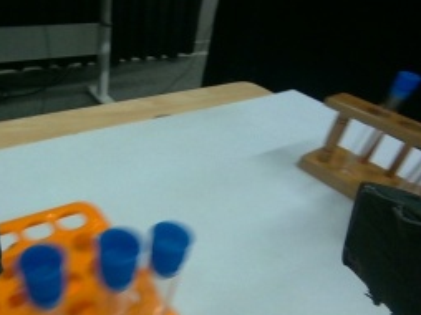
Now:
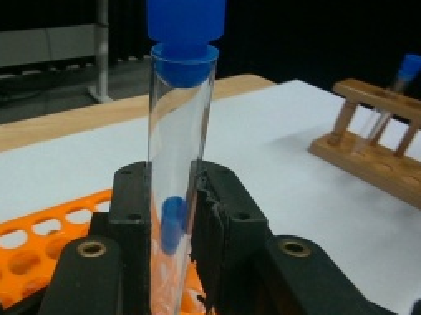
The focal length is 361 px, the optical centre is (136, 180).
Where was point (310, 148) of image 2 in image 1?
[299, 163]
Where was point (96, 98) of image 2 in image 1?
[97, 98]
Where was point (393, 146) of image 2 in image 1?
[385, 165]
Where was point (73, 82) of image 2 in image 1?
[75, 80]
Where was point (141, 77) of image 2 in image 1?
[144, 78]
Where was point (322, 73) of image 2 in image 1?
[321, 84]
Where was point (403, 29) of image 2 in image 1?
[406, 41]
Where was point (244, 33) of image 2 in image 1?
[246, 39]
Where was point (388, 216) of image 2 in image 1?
hidden
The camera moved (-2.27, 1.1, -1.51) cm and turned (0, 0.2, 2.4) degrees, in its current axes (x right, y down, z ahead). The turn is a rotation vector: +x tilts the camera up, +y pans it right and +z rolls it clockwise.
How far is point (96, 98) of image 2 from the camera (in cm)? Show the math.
Same point in image 1: (97, 98)
Lens distortion: small
Without the rotation = (97, 98) rotated by (0, -0.2, -2.4) degrees = (92, 100)
Disparity in x = 92 - 96 = -4 px, too small to triangulate
Depth ≈ 190.9 cm
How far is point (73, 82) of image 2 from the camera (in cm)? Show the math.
Same point in image 1: (75, 80)
Lens distortion: small
Without the rotation = (75, 80) rotated by (0, -0.2, -2.4) degrees = (70, 83)
Disparity in x = 70 - 73 = -3 px, too small to triangulate
Depth ≈ 208.9 cm
